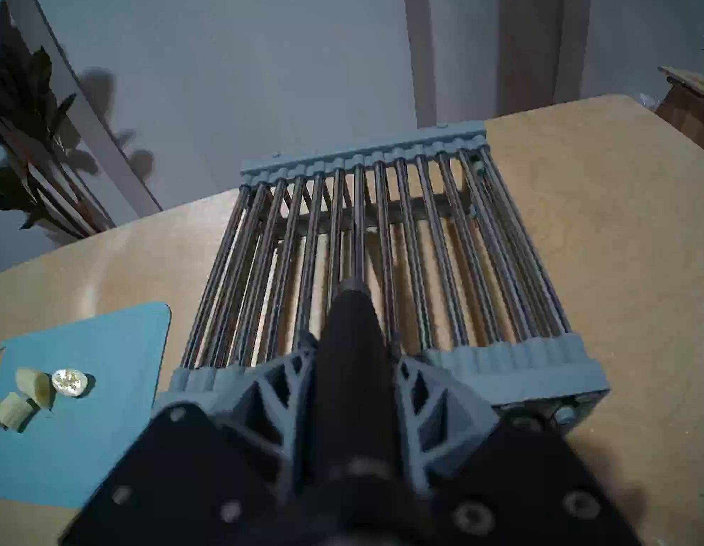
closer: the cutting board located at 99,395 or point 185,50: the cutting board located at 99,395
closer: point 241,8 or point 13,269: point 13,269
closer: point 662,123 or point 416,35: point 662,123
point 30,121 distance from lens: 97.0 cm
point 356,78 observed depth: 123.3 cm
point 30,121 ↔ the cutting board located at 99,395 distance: 129.8 cm
